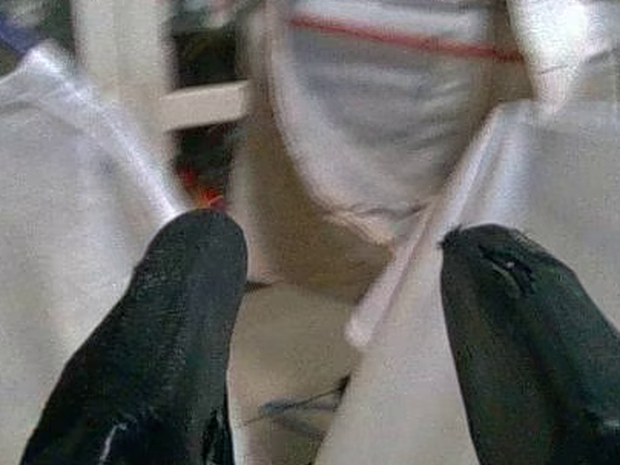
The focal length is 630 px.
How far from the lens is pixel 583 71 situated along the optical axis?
1.647 feet

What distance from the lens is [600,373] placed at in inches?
2.60

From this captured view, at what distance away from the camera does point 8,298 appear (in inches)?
16.20

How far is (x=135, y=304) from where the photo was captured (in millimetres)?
73

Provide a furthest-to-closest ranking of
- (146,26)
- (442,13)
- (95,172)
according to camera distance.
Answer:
(146,26) > (442,13) > (95,172)

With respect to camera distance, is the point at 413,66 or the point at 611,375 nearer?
the point at 611,375

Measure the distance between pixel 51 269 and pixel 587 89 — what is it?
43.0 centimetres

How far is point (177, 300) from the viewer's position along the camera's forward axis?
0.238ft

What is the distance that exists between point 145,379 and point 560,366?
4.3cm

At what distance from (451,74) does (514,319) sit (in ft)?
1.84

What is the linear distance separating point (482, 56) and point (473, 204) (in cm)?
22.5

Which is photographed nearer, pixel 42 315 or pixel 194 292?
pixel 194 292

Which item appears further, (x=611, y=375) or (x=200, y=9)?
(x=200, y=9)

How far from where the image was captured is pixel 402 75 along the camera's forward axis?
61.4 centimetres

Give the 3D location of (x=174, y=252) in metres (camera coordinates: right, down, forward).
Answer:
(-0.018, 0.003, 0.082)

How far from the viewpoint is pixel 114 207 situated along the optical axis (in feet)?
1.20

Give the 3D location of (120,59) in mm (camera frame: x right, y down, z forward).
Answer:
(-295, -268, 938)

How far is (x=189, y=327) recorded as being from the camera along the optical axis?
70 millimetres

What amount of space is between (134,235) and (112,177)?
0.133ft

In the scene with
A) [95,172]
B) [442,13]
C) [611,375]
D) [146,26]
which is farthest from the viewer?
[146,26]

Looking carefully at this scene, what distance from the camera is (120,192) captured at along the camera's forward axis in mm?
359

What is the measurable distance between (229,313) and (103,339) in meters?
0.02

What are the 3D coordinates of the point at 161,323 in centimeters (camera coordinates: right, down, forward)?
(-1.7, 1.0, 7.0)
